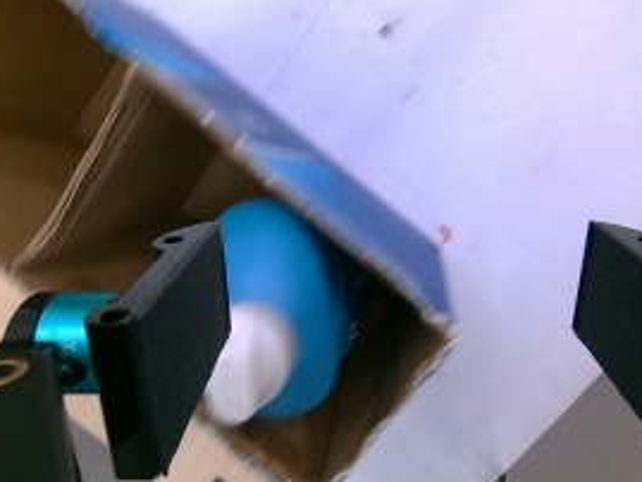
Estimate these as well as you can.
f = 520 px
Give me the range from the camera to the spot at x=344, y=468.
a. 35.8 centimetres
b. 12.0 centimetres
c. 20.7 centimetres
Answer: c. 20.7 centimetres
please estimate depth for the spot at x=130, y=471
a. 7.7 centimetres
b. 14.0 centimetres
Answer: a. 7.7 centimetres
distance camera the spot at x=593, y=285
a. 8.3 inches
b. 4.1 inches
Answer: b. 4.1 inches
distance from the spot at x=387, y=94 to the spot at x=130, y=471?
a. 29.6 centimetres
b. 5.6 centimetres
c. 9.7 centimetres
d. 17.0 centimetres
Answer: a. 29.6 centimetres
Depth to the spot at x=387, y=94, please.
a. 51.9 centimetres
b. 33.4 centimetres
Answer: b. 33.4 centimetres
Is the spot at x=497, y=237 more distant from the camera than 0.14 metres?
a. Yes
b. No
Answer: a. Yes
